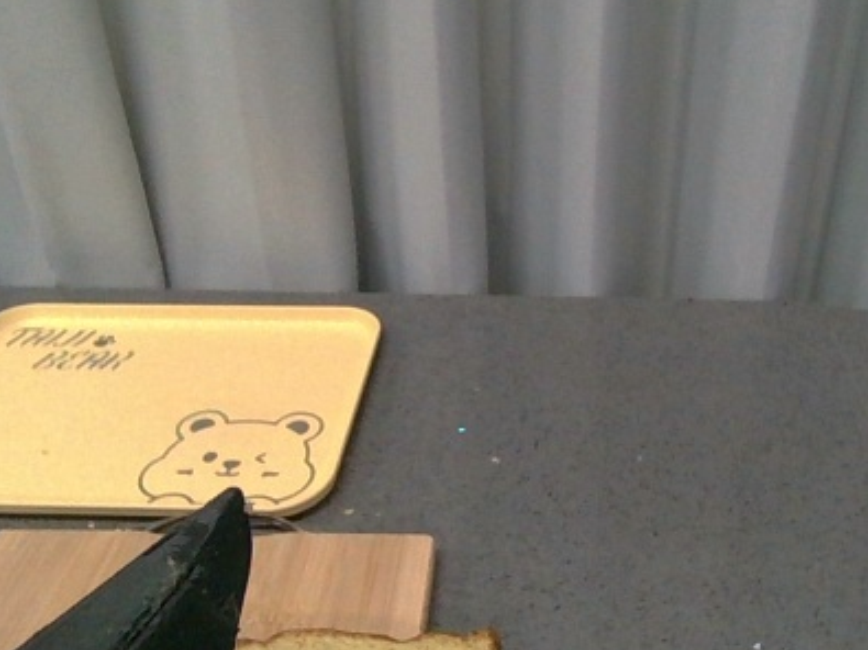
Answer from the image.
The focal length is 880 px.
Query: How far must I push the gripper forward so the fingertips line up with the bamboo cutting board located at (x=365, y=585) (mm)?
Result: about 236 millimetres
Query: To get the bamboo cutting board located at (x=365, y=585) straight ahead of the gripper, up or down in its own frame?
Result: down
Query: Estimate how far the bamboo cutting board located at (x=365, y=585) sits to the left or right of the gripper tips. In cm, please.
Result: 8.6 centimetres left
